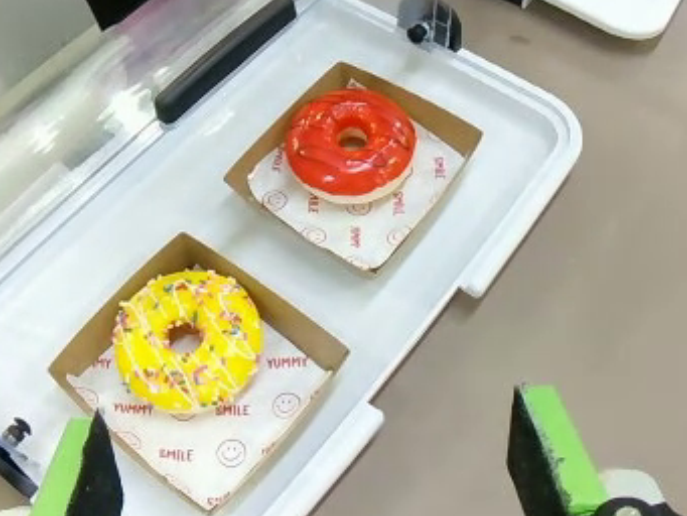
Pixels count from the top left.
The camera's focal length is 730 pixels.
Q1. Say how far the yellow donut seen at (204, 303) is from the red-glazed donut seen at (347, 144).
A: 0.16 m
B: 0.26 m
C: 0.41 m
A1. A

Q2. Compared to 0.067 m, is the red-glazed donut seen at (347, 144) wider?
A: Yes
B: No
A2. A

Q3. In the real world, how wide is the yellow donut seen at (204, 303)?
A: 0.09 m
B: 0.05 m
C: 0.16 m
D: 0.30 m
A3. A

